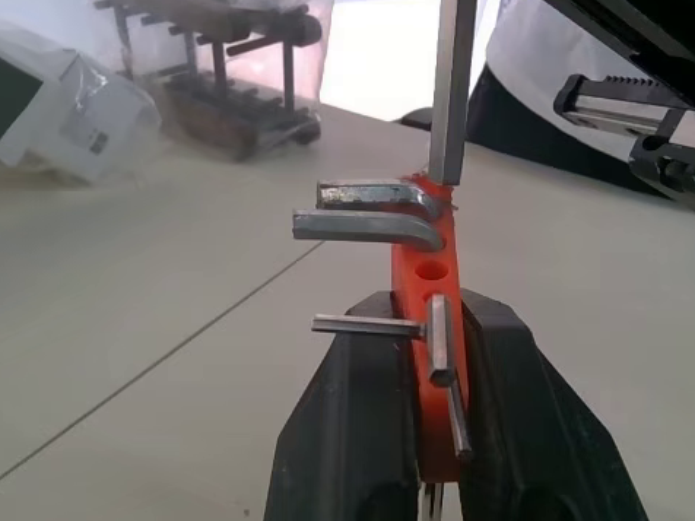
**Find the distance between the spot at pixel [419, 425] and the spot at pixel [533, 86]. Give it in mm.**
595 mm

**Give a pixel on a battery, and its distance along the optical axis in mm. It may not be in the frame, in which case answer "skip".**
skip

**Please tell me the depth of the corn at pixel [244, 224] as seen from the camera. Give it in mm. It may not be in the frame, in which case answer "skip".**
skip

